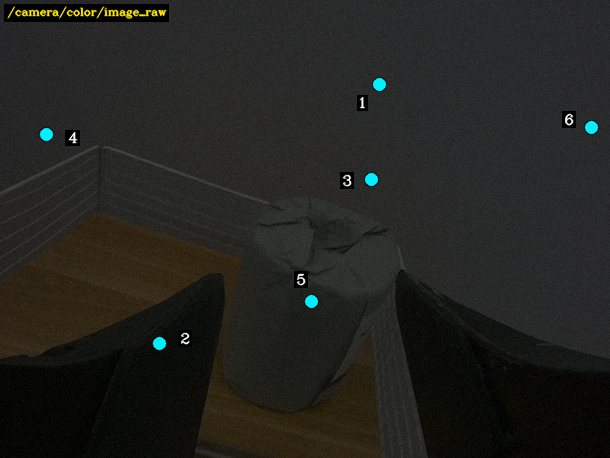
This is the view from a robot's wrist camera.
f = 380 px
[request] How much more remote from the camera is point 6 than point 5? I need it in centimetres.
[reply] 13.8 centimetres
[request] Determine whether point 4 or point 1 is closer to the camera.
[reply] point 1
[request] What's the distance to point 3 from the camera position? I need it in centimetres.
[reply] 38.7 centimetres
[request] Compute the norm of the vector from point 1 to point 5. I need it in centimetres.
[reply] 23.4 centimetres
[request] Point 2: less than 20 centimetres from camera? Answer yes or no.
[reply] yes
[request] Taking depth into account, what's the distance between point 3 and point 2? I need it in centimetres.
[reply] 32.6 centimetres
